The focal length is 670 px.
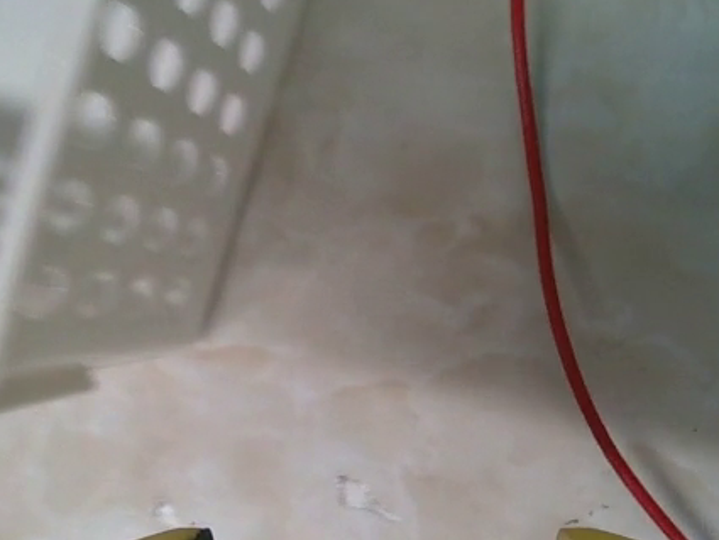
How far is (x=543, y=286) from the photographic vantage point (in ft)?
0.507

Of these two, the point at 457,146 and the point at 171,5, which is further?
the point at 457,146

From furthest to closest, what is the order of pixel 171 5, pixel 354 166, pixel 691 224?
pixel 354 166, pixel 691 224, pixel 171 5

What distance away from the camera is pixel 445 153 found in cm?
16.4

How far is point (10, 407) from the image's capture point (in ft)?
0.343

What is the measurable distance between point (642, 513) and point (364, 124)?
114mm

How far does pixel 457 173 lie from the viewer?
0.534 ft

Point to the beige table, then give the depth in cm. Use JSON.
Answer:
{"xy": [395, 386], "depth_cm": 16.2}

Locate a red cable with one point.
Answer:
[548, 286]

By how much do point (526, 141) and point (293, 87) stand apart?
6.1cm

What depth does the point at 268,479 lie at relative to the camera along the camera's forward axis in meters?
0.168

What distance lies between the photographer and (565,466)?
0.495 feet

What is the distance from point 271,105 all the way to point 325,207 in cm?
2.9

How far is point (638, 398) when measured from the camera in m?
0.148

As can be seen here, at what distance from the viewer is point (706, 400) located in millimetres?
145

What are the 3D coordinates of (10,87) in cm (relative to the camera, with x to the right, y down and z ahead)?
(-9.9, -5.2, 19.4)

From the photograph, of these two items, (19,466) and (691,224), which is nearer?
(691,224)

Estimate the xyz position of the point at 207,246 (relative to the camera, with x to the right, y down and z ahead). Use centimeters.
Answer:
(-3.6, -0.5, 16.0)

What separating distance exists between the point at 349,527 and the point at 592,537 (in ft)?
0.299
